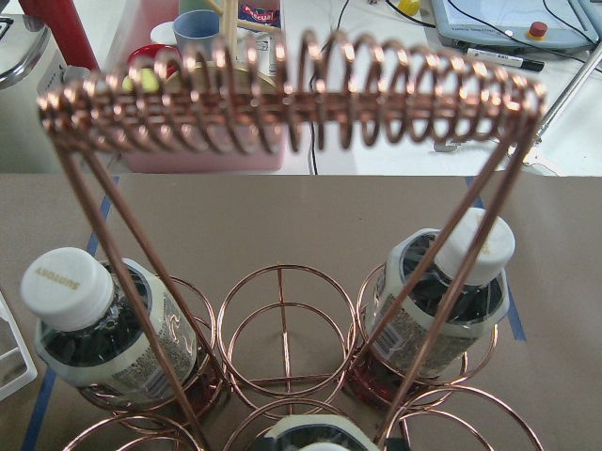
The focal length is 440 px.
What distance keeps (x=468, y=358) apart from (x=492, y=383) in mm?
26

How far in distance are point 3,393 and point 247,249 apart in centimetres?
23.2

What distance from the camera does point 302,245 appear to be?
17.31 inches

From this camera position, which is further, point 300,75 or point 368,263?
point 368,263

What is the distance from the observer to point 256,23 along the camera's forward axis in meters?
0.687

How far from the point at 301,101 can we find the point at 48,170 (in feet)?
1.914

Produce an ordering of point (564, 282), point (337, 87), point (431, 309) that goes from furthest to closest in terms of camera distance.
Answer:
1. point (337, 87)
2. point (564, 282)
3. point (431, 309)

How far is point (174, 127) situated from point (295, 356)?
1.066ft

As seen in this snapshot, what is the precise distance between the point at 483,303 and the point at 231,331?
9.45 inches

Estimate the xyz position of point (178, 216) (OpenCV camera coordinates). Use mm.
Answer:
(-129, -12, 458)

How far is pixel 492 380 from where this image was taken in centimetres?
36.4

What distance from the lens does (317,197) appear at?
477 millimetres

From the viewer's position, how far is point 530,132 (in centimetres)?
8.1

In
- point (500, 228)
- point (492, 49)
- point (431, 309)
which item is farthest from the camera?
point (492, 49)

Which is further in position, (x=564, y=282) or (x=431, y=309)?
(x=564, y=282)

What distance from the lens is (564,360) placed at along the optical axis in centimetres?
37.5

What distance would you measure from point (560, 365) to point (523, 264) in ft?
0.328

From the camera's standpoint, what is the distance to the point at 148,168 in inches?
24.08

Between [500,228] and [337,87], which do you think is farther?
[337,87]

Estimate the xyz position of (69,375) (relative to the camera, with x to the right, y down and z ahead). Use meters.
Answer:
(-0.104, 0.066, 0.195)

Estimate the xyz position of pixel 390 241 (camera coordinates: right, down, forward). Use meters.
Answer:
(0.091, 0.014, 0.444)

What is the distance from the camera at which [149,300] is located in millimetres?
208

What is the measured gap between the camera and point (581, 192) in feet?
1.598
